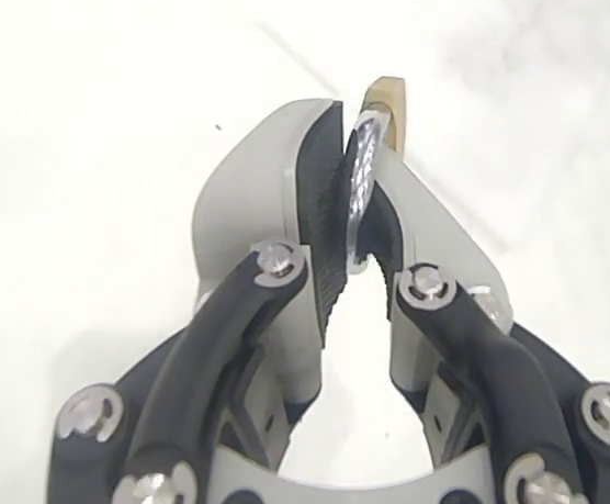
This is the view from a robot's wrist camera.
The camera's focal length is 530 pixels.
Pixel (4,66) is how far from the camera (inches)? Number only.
8.9
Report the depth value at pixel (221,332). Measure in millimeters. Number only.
84
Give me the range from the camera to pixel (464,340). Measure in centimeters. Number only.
8.2
